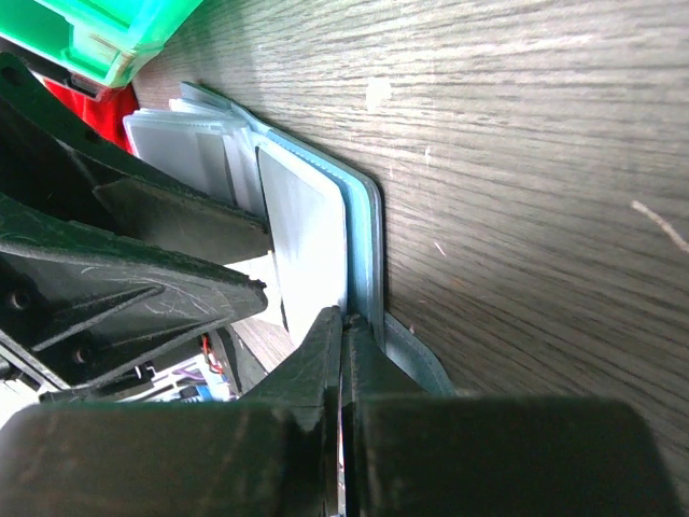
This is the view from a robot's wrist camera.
Operator: Give me the range from the camera to pixel x=48, y=352.
a) 10 inches b) 4 inches c) 3 inches d) 6 inches
Robot: d
Operator: How far from the camera would you say pixel x=48, y=41 is?
a) 9 inches b) 4 inches
Robot: a
Operator: Could you work out the distance between pixel x=48, y=352 and pixel x=488, y=376?
a) 10 inches b) 2 inches c) 6 inches d) 3 inches
Robot: c
Operator: Find the distance between pixel x=500, y=393 and pixel x=677, y=313.
a) 3 inches b) 6 inches c) 1 inch d) 2 inches
Robot: d
Operator: For pixel x=488, y=376 and pixel x=677, y=313, whose distance to the camera is larger?
a) pixel x=488, y=376 b) pixel x=677, y=313
Robot: a
Operator: what is distance between pixel x=254, y=198 and pixel x=423, y=134
a) 4 inches b) 8 inches
Robot: a
Operator: For this photo, is pixel x=423, y=134 or pixel x=254, y=198 closer to the camera?
a) pixel x=254, y=198 b) pixel x=423, y=134
Robot: b
Operator: Find the distance between pixel x=500, y=393 and the camera.
a) 4 inches b) 8 inches c) 1 inch d) 2 inches
Robot: a
